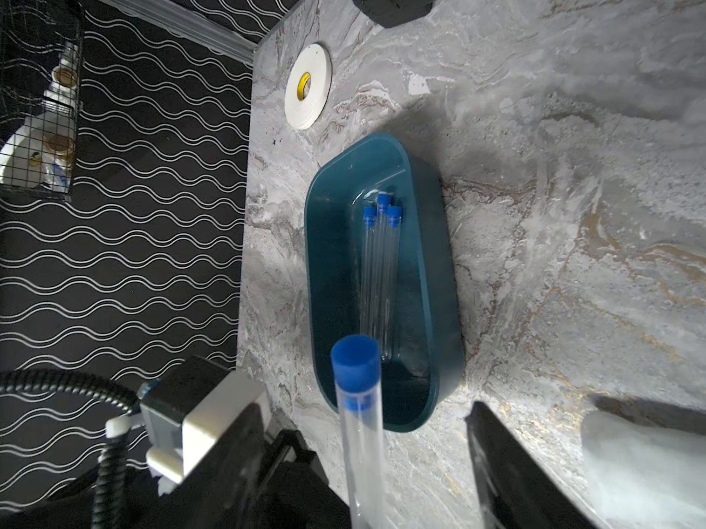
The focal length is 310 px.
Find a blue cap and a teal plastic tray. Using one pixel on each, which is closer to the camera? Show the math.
Blue cap: pixel (357, 351), depth ~ 9.8 cm
Teal plastic tray: pixel (376, 166), depth ~ 34.4 cm
Compare the depths: 9.8 < 34.4
Closer: blue cap
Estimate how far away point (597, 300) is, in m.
0.213
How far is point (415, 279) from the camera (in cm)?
32.7
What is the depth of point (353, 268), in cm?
39.6
